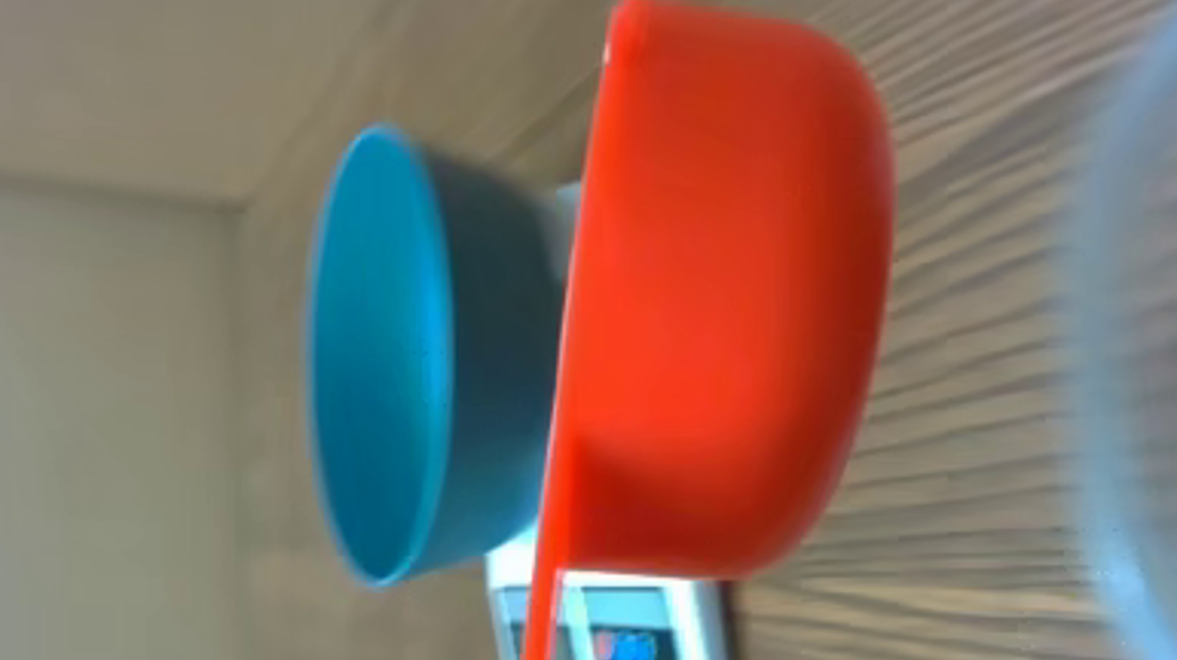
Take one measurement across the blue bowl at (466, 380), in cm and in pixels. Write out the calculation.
True span: about 13.4 cm
Edges: (435, 154), (435, 566)
Span in pixels = 566 - 154 = 412 px
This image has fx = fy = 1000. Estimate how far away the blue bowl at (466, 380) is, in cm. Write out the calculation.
Distance from the camera = focal length * true span / span in pixels = 1000 * 13.4 / 412 = 32.5 cm
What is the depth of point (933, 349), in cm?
26.7
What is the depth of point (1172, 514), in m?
0.147
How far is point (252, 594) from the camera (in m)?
1.056
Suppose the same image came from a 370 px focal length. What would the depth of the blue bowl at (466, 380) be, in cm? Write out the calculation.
Distance from the camera = focal length * true span / span in pixels = 370 * 13.4 / 412 = 12.0 cm
